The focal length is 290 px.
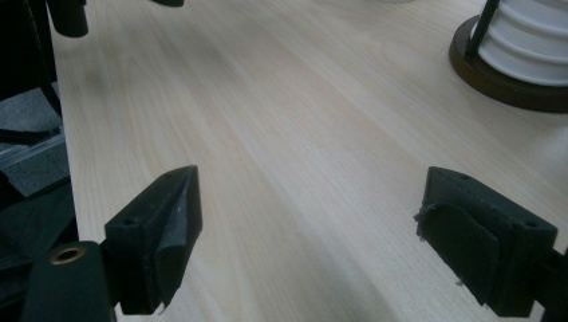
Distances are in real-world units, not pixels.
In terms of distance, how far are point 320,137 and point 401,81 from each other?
7.9cm

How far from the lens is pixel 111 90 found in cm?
24.1

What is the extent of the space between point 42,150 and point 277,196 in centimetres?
138.0

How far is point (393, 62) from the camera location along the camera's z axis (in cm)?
22.5

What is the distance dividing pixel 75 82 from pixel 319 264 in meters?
0.26

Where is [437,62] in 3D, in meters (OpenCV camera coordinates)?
(0.117, -0.075, 0.220)

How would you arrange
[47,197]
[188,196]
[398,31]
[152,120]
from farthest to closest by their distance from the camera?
1. [47,197]
2. [398,31]
3. [152,120]
4. [188,196]

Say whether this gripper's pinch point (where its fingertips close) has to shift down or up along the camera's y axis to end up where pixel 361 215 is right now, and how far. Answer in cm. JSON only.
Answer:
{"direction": "down", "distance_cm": 2.2}

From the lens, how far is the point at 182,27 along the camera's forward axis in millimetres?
290

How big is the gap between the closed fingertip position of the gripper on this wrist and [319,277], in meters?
0.05

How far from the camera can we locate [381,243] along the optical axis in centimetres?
14.3

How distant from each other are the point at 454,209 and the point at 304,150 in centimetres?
11.4

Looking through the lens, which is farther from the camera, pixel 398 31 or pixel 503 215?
pixel 398 31

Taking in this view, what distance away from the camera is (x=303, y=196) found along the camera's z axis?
164 millimetres

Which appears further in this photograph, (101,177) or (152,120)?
(152,120)

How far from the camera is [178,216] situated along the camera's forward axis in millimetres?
79

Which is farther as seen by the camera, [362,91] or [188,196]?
[362,91]

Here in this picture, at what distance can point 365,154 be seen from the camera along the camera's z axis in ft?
0.58

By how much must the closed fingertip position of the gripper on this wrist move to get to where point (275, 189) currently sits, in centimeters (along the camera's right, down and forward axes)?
(-1.4, 1.0, 5.6)

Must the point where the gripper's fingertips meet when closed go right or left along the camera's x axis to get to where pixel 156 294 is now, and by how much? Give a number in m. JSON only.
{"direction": "left", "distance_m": 0.039}

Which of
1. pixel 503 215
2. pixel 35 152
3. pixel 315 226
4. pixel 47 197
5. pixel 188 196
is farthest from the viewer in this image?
pixel 35 152

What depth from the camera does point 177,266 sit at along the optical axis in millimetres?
76

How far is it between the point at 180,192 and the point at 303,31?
0.747 feet

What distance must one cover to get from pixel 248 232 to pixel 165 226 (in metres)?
0.08

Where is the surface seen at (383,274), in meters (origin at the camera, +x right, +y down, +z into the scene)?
(0.046, 0.053, 0.134)

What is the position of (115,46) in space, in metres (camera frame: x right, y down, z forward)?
(-0.164, -0.112, 0.282)

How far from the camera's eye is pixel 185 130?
204 mm
